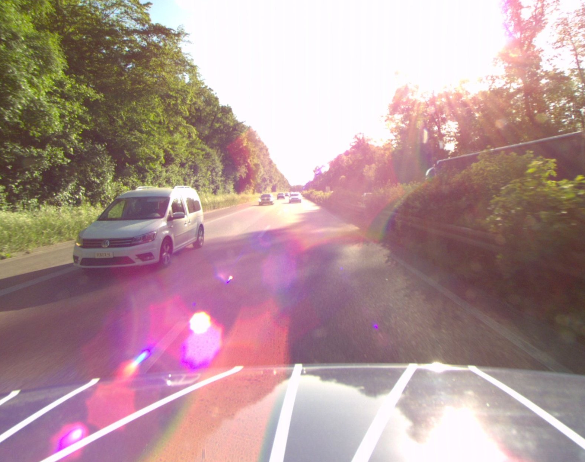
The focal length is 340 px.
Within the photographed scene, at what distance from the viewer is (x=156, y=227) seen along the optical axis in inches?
292

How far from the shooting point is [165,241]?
7402mm

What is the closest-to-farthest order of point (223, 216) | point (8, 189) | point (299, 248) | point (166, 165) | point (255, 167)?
point (299, 248), point (8, 189), point (223, 216), point (166, 165), point (255, 167)

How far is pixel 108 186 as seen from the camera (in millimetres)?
21653

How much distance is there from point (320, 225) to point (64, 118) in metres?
12.5

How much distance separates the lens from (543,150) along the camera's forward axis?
48.1 feet

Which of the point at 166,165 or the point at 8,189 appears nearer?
the point at 8,189

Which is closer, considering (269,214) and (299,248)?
(299,248)

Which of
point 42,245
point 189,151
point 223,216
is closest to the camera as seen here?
point 42,245

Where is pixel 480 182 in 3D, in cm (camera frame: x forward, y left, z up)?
(868, -492, 129)

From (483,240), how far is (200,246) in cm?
738

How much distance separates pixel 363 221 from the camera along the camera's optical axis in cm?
1649

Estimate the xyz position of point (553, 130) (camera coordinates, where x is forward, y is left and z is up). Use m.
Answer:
(30.15, -24.17, 9.30)

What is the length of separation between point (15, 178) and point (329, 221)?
14533 mm

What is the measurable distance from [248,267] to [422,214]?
4.28 metres

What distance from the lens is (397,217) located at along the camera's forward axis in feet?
39.3

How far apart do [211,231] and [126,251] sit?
8.71 m

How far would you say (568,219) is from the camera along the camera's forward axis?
409 centimetres

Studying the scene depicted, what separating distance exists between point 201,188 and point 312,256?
3521 cm

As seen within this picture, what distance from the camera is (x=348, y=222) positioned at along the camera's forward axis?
17.7 meters

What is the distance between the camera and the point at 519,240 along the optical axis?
15.2 feet

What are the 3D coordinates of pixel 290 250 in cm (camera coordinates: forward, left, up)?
(979, 6, -54)

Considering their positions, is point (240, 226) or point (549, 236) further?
point (240, 226)
